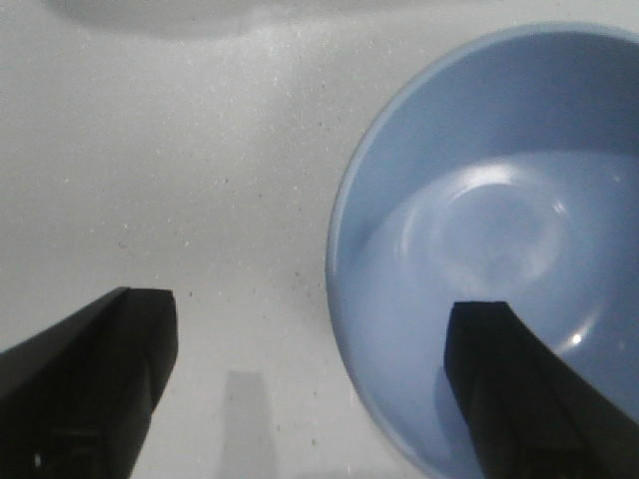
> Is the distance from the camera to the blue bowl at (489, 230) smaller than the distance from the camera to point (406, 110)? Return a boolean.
false
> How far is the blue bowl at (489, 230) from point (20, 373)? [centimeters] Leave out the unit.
16.7
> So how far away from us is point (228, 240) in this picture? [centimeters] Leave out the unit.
19.7
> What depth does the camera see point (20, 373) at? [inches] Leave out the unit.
2.8
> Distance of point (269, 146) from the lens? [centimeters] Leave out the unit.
19.8
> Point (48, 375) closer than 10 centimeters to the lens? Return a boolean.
true
